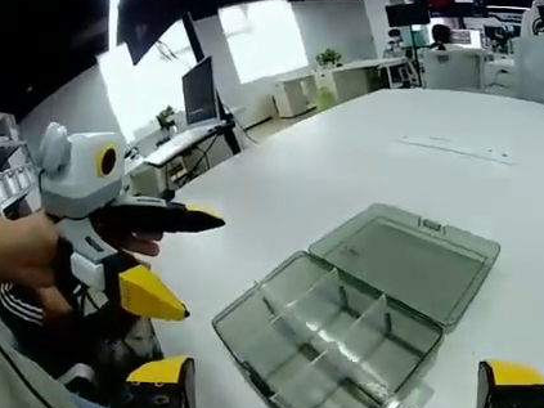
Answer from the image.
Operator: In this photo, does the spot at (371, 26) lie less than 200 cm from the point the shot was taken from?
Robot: no
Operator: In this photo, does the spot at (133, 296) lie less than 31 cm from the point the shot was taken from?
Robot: yes
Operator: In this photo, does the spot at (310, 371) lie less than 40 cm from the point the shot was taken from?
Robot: yes
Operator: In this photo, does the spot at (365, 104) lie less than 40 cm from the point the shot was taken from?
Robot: no
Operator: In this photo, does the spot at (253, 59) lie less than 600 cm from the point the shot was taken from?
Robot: yes
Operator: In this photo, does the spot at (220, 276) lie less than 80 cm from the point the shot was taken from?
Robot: yes
